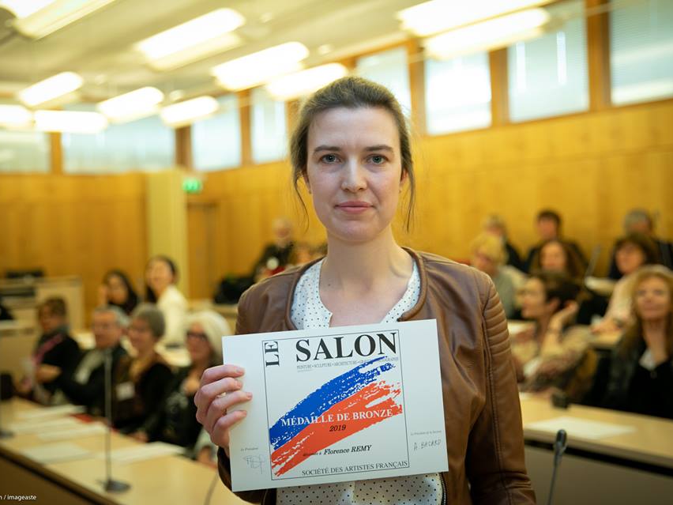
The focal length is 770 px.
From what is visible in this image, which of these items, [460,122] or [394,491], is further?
[460,122]

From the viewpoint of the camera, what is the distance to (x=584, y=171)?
8.85m

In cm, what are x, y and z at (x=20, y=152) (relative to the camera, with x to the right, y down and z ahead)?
(-524, -167, 1269)

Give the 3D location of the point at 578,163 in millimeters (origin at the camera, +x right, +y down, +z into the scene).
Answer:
(2816, -1029, 8904)

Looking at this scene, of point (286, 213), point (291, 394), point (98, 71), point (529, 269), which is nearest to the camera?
point (291, 394)

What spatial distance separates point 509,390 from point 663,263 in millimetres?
6500

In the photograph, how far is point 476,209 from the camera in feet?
32.4

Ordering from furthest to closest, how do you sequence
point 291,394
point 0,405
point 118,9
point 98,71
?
1. point 98,71
2. point 118,9
3. point 0,405
4. point 291,394

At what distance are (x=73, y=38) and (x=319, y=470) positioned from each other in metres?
7.64

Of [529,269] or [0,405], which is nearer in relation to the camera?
[0,405]

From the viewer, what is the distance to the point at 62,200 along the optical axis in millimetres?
12967

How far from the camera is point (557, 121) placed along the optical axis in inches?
355

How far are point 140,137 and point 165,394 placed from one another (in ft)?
32.5

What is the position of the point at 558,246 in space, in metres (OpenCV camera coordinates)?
(2.02, -0.05, 6.98)

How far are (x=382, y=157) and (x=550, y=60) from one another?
26.9 feet

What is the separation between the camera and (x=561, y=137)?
9.01 meters

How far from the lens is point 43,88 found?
7.93 metres

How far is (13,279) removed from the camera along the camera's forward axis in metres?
11.7

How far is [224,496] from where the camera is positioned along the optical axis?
260 centimetres

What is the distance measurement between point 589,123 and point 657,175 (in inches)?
39.3

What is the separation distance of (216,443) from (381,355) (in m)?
0.32

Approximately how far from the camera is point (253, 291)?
1482 millimetres

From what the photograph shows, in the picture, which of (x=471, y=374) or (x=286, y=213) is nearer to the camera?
(x=471, y=374)
